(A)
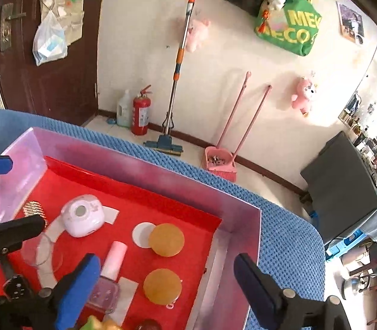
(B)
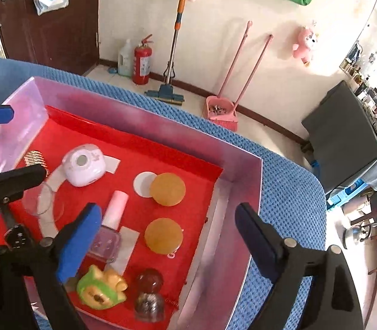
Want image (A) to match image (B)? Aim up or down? down
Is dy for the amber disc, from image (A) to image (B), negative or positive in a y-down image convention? negative
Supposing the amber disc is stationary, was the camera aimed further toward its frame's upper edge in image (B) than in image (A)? no
